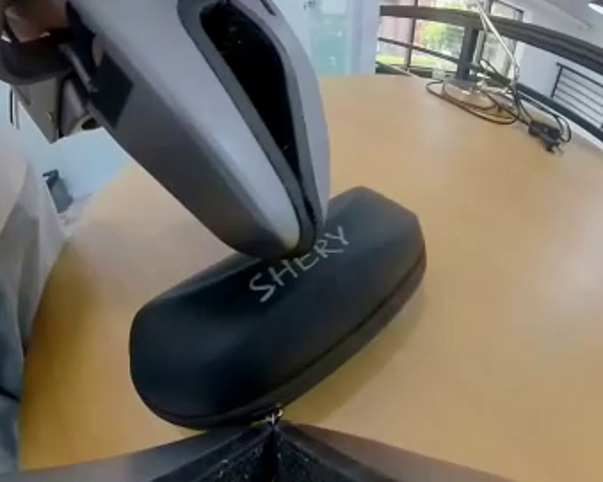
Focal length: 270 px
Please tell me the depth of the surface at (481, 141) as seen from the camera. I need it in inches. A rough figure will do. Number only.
13
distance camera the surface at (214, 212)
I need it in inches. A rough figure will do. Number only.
3
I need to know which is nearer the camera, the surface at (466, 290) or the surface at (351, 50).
surface at (466, 290)
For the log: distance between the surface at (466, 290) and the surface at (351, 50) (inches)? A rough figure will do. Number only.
75
